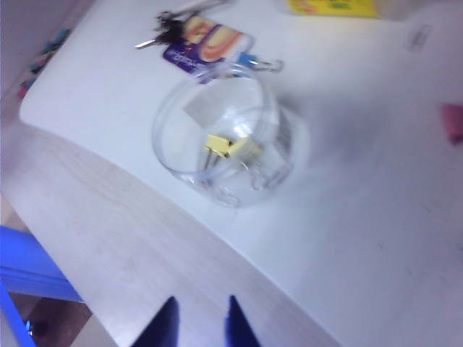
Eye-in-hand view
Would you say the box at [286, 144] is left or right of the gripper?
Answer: Right.
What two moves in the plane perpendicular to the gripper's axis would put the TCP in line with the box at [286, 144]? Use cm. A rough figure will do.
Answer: 5 cm to the right, 4 cm down.
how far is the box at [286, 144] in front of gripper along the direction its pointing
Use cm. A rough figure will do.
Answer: 19 cm.
